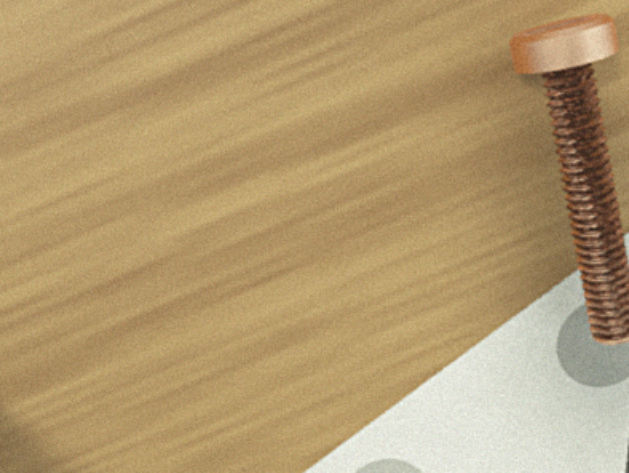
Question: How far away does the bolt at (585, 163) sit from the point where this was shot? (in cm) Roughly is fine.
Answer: 10 cm

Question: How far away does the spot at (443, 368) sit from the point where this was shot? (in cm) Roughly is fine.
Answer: 11 cm

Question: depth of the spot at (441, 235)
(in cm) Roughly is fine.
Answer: 11 cm

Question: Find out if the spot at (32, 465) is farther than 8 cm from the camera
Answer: yes

